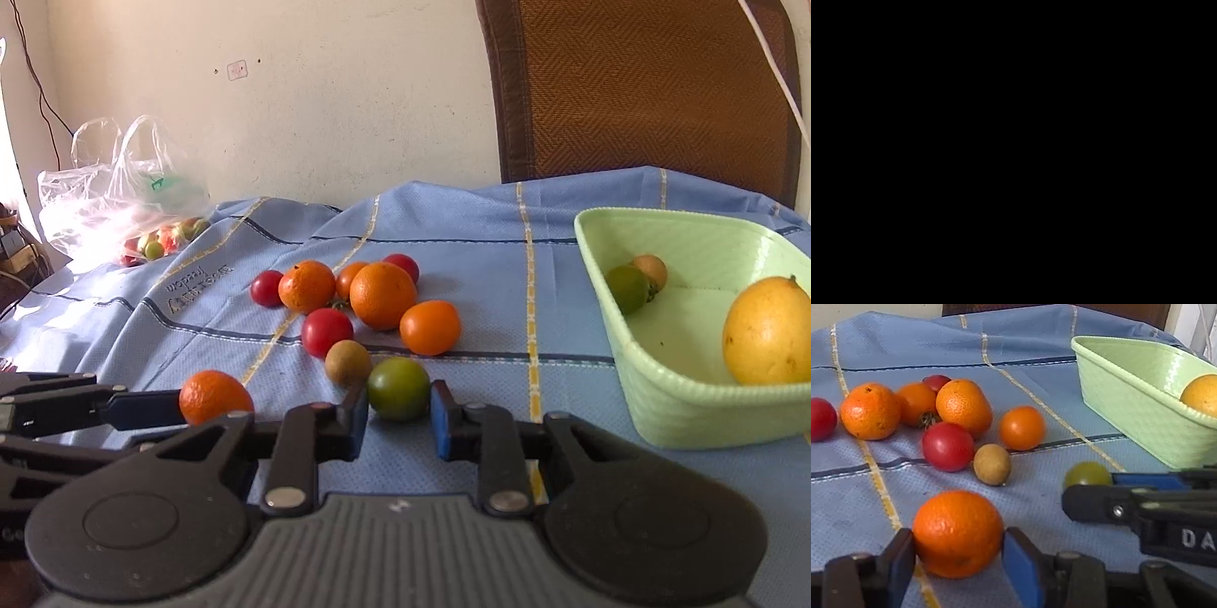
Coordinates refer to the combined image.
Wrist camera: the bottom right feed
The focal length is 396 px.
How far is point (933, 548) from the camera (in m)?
0.137
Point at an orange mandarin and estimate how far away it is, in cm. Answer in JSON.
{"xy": [958, 533], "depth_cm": 13.6}
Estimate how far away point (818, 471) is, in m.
0.209
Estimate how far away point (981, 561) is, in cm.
14.0
